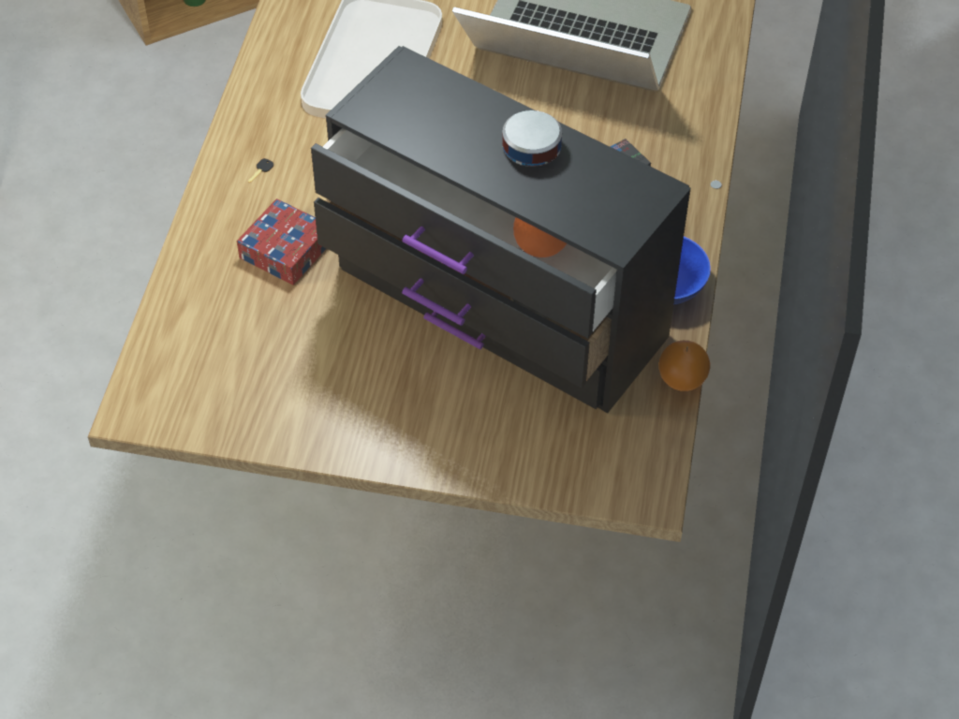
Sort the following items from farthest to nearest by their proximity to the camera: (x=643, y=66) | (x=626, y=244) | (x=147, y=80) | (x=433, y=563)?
(x=147, y=80) > (x=433, y=563) > (x=643, y=66) > (x=626, y=244)

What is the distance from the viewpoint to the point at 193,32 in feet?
13.54

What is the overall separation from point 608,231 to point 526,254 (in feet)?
0.39

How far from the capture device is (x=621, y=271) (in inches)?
94.49

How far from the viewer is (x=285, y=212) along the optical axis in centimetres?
284.7

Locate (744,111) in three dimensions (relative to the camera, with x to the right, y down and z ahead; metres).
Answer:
(0.599, -0.560, 3.975)

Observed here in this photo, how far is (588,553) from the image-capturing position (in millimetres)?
3269

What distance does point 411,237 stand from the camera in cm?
249.8

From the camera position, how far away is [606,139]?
301.2 centimetres

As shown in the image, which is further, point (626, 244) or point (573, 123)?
point (573, 123)

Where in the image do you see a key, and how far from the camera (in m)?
(262,168), 2.963 m

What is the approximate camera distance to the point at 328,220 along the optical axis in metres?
2.64

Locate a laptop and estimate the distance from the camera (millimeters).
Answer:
(587,21), 3175 millimeters

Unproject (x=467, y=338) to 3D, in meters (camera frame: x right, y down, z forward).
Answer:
(-0.018, -0.032, 2.666)

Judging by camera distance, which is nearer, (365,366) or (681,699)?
(365,366)

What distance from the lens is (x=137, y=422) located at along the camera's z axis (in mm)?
2647

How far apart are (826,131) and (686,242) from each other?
35.7cm

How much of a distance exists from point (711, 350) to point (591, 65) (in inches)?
30.48

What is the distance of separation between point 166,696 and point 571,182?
48.78 inches
